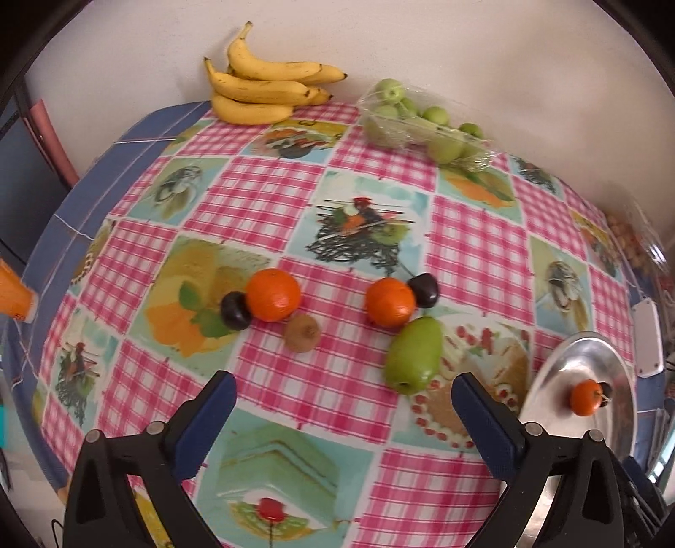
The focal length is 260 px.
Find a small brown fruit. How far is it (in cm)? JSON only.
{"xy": [303, 331], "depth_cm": 16.6}
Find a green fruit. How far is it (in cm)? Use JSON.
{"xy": [413, 356], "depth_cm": 15.2}
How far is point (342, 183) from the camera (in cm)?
25.2
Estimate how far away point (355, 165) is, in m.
0.264
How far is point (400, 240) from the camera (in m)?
0.226
